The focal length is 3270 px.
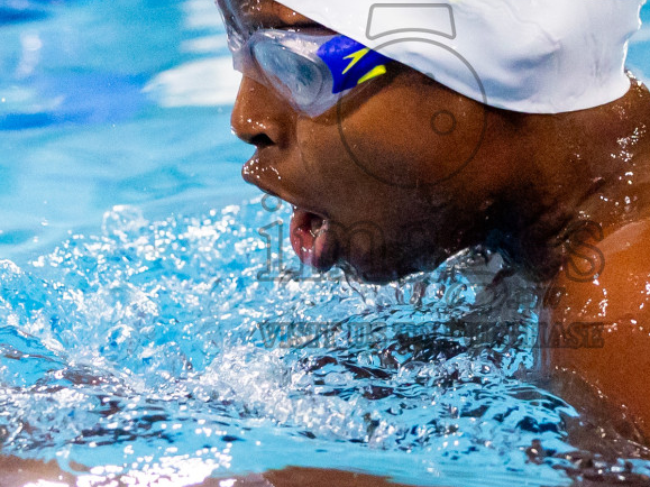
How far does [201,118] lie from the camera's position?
796 cm

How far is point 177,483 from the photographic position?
4117 mm

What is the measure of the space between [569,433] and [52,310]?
156cm

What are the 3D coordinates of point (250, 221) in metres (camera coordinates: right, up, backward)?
(-0.14, 0.04, -6.36)

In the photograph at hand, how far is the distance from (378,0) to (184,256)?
2108 millimetres

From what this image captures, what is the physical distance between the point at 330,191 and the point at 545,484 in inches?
18.7

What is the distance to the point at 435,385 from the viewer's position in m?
4.73

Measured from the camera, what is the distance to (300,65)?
4.10 m

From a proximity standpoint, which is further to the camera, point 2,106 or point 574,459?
point 2,106

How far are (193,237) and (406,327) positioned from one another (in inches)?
42.6

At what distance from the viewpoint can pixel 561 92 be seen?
422 centimetres

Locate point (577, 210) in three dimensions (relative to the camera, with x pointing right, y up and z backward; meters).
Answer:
(0.33, 0.04, -4.30)

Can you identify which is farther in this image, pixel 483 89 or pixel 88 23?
pixel 88 23

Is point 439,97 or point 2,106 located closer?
point 439,97

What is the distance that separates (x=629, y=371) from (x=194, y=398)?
880mm

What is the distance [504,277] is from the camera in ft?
15.9

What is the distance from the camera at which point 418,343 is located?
16.6 ft

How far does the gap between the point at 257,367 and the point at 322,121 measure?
80 cm

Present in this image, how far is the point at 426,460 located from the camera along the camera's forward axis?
4.27 m

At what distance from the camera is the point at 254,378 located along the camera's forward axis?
478 cm

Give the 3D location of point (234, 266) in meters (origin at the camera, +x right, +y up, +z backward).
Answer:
(-0.17, -0.04, -6.01)
